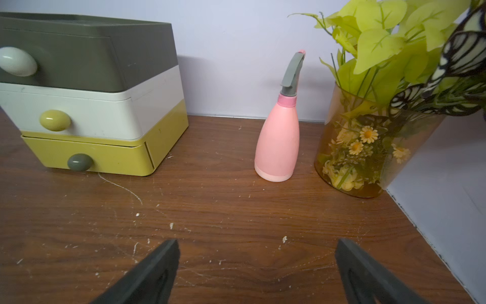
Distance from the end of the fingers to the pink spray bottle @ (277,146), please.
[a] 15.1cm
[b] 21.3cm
[b] 21.3cm
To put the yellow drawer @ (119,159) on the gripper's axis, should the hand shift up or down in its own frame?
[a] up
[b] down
[b] down
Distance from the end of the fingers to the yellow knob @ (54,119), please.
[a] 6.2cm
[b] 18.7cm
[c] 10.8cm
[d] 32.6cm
[d] 32.6cm
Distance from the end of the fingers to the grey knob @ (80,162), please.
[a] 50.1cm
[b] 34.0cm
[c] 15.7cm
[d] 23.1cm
[b] 34.0cm
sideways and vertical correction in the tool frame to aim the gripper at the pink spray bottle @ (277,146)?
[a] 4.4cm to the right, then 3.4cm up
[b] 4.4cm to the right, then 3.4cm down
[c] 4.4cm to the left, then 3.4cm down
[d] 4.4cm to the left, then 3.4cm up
[b] 4.4cm to the right, then 3.4cm down
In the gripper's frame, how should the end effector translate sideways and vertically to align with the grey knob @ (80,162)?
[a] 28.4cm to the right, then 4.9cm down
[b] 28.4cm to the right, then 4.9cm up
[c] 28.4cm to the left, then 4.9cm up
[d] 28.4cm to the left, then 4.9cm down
[d] 28.4cm to the left, then 4.9cm down
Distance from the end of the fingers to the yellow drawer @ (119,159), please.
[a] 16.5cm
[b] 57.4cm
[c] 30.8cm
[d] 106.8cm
[c] 30.8cm
